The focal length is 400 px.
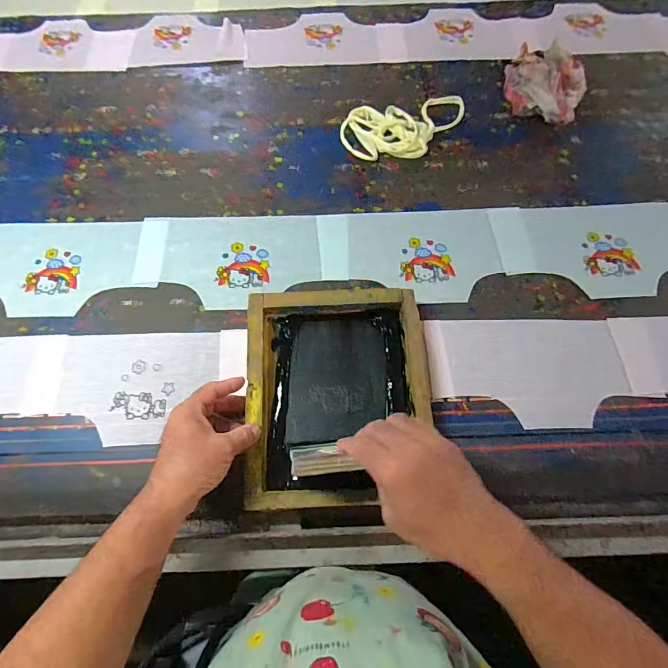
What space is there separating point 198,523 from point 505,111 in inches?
33.10

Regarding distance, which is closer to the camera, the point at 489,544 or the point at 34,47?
the point at 489,544

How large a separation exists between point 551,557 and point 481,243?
1.441ft

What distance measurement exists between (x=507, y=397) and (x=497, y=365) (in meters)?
0.05

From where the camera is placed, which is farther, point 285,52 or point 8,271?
point 285,52

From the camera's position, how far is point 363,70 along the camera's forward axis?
77.9 cm

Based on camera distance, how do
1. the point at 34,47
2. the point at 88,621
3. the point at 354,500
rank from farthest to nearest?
the point at 34,47 → the point at 354,500 → the point at 88,621

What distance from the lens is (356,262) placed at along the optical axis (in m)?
0.61

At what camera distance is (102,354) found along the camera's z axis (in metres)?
0.54

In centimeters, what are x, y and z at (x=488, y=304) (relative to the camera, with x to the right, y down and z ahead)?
(22.3, -4.2, 59.5)

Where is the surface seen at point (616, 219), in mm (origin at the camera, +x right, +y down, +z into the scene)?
(444, -181, 657)

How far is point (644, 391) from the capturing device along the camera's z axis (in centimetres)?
55.7

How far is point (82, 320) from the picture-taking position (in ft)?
1.83

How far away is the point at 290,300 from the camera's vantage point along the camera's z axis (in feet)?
1.77

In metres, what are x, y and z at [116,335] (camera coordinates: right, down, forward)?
(-0.308, 0.002, 0.554)

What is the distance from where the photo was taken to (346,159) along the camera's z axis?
68.9 cm

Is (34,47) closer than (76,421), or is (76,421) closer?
(76,421)

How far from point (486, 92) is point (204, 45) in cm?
55.8

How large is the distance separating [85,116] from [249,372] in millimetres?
602

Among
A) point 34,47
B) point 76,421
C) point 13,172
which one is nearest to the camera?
point 76,421

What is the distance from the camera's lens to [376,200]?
0.67 metres

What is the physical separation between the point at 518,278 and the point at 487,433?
241mm

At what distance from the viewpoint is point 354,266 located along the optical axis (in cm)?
61.1
